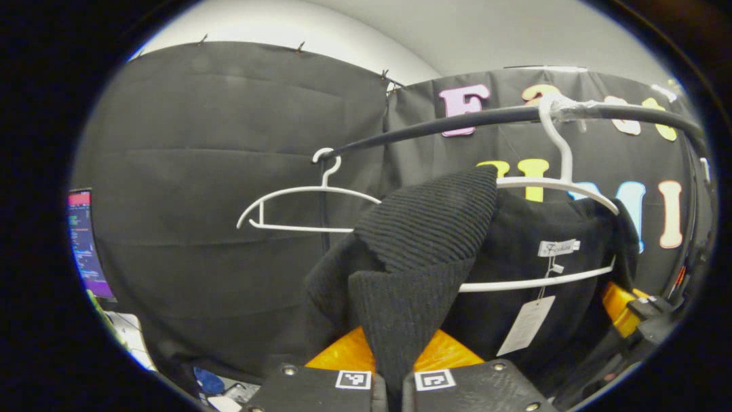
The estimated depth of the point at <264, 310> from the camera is 0.79 meters.
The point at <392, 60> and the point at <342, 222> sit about 2.38 meters from each other.
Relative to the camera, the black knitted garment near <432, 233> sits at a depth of 0.09 meters.
